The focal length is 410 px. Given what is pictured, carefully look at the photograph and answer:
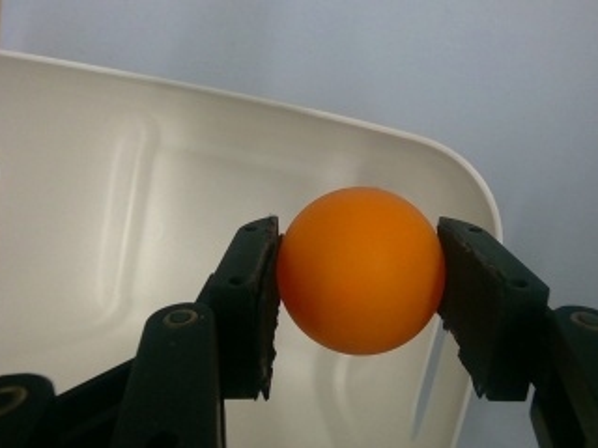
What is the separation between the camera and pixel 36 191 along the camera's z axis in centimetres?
26.6

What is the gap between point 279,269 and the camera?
0.087m

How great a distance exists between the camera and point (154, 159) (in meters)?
0.312

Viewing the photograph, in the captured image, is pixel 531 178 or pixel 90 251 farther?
pixel 90 251

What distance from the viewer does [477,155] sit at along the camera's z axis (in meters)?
0.265

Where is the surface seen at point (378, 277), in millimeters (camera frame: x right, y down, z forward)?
(15, 10, 75)

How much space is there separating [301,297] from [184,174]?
249mm

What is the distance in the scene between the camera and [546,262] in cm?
26.2

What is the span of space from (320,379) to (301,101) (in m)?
0.204

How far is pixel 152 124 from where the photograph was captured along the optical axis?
30.3cm

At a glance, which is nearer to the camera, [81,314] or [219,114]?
[219,114]

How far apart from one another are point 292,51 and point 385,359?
0.232m

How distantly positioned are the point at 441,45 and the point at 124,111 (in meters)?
0.223

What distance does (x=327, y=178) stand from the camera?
284 mm

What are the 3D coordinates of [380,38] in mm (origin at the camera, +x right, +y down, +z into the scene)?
(55, -126, 271)

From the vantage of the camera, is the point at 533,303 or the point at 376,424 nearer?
the point at 533,303

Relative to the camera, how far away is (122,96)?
0.919 feet
